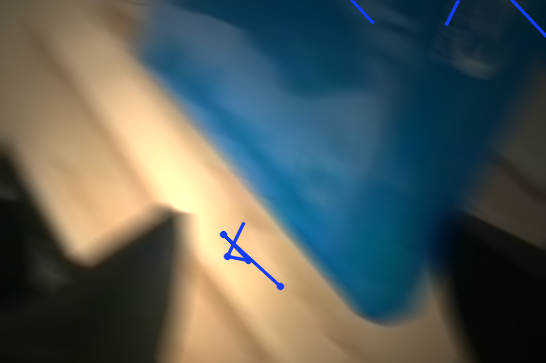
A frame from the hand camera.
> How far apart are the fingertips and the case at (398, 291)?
2.2 centimetres
